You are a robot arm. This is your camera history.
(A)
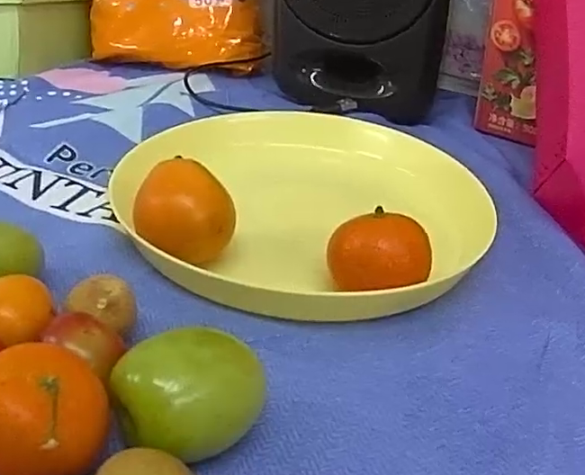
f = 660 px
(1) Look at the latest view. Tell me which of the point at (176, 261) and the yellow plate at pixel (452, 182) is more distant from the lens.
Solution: The yellow plate at pixel (452, 182)
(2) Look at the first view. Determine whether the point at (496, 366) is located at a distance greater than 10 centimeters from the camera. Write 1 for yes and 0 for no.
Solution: 1
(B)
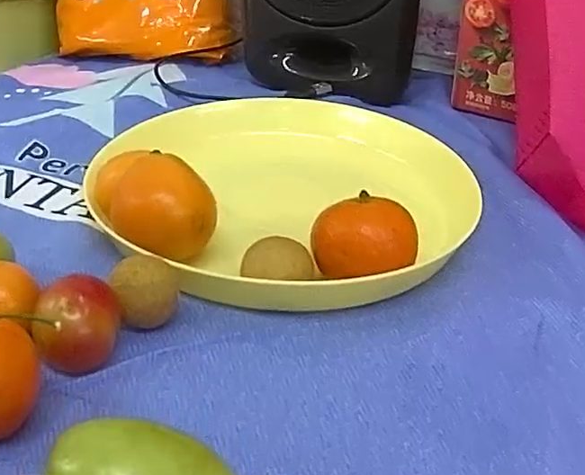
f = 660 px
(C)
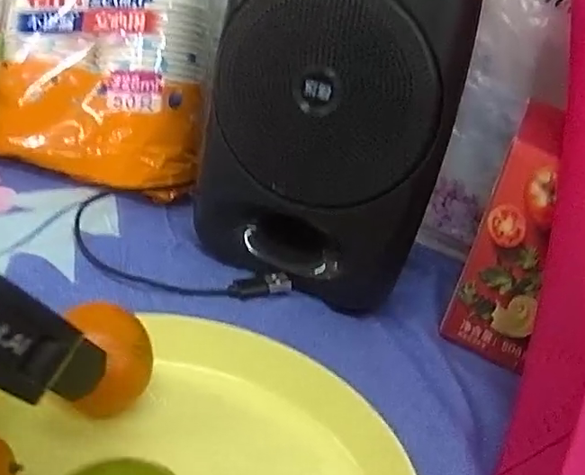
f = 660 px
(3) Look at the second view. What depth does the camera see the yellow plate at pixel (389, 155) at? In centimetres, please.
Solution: 36.8 centimeters
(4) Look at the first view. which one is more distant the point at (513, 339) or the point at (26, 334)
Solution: The point at (513, 339)
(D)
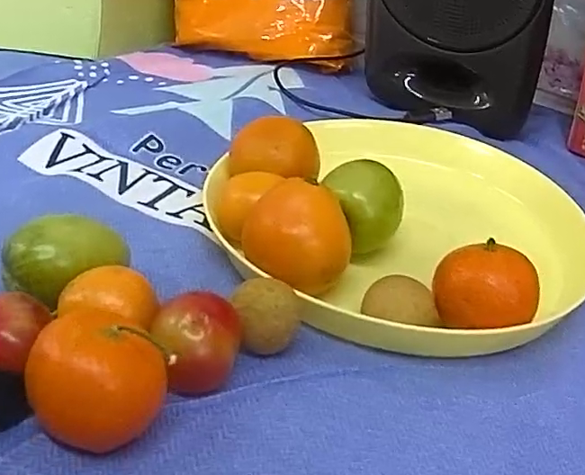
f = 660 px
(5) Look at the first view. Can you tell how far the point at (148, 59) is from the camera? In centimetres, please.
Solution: 53.2 centimeters
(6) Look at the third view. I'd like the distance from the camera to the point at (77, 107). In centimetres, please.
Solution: 40.1 centimeters
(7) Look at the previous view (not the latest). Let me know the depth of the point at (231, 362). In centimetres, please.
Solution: 28.2 centimeters
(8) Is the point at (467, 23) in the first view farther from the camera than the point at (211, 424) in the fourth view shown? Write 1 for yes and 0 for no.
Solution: 1
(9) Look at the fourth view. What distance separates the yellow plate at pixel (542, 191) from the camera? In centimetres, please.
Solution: 33.7 centimeters
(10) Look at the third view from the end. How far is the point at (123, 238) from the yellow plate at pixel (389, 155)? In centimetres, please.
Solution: 16.9 centimeters
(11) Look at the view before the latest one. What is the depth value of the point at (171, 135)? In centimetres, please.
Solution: 41.0 centimeters
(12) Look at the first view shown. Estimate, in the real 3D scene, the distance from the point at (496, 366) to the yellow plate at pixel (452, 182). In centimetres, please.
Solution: 13.2 centimeters
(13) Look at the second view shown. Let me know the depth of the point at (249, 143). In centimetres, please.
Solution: 37.5 centimeters
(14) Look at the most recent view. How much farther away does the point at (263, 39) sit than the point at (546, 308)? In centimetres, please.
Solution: 24.0 centimeters
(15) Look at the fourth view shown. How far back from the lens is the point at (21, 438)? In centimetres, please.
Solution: 17.4 centimeters
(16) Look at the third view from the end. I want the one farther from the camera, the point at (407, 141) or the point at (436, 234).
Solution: The point at (407, 141)
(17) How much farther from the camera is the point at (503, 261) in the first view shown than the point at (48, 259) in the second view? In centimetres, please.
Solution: 4.2 centimeters
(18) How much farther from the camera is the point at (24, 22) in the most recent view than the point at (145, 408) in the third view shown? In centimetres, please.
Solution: 25.1 centimeters
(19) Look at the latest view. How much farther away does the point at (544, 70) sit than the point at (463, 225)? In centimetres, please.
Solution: 20.7 centimeters
